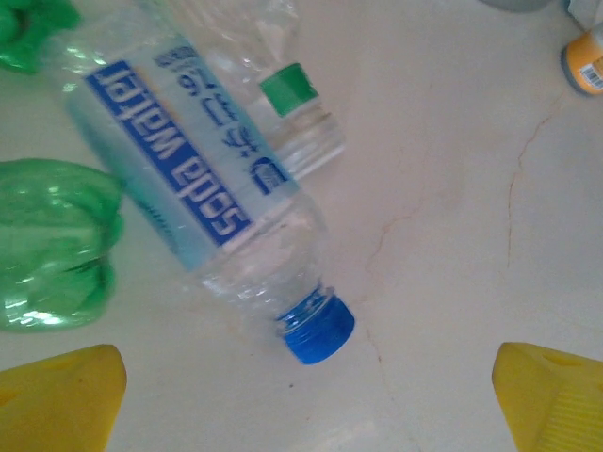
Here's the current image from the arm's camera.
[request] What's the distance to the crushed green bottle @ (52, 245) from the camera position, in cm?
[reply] 11.6 cm.
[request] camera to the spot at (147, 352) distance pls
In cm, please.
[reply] 16.8 cm.
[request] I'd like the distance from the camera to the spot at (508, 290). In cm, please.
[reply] 25.2 cm.
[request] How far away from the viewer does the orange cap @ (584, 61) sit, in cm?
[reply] 30.9 cm.
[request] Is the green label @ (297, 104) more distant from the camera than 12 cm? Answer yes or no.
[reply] Yes.
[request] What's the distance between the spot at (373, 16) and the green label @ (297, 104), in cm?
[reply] 13.1 cm.
